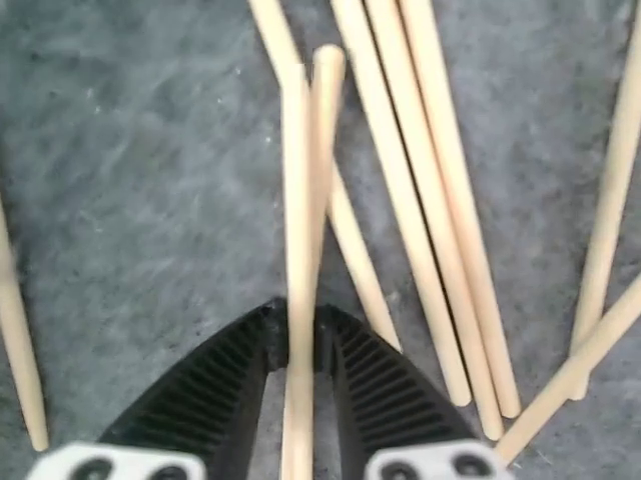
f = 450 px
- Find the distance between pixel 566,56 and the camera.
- Around 10 centimeters.
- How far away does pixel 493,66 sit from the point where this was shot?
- Its depth is about 10 centimeters.
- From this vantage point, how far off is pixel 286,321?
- Maybe 11 centimeters.
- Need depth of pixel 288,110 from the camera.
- Estimated at 10 centimeters.
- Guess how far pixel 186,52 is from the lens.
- Pixel 186,52 sits about 10 centimeters away.
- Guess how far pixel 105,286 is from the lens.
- It's 11 centimeters away.
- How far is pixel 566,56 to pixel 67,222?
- Approximately 12 centimeters.
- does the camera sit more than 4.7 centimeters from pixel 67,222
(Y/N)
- Y
